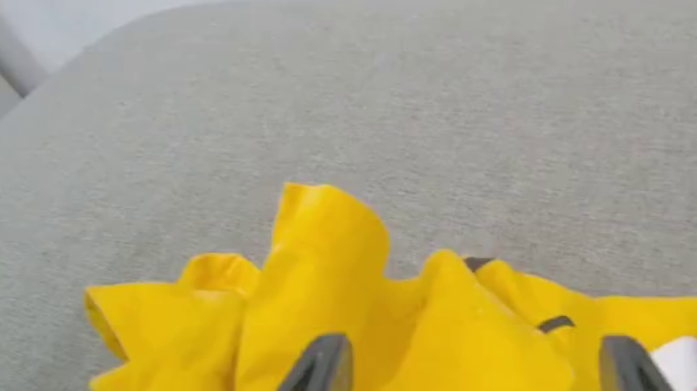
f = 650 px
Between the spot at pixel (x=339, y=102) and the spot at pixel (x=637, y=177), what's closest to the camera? The spot at pixel (x=637, y=177).
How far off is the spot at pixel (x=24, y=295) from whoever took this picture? ~36.3 centimetres.
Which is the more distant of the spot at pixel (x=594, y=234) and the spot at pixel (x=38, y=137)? The spot at pixel (x=38, y=137).
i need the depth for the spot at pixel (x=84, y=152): ~45.5 centimetres.
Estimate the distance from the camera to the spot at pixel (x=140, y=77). ~52.2 centimetres.
